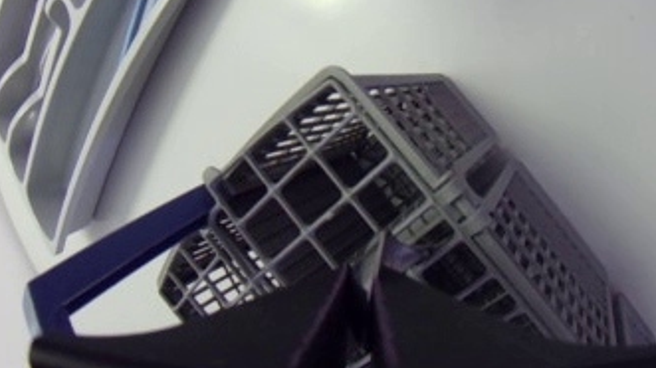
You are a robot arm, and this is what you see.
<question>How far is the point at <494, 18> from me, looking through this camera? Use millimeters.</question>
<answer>212 mm</answer>
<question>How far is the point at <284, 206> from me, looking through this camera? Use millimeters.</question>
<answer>149 mm</answer>
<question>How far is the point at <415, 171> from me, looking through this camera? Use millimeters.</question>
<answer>130 mm</answer>
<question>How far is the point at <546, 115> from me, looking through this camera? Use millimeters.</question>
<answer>212 mm</answer>
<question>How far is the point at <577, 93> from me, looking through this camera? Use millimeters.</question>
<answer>200 mm</answer>
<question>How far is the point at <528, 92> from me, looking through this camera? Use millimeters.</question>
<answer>213 mm</answer>
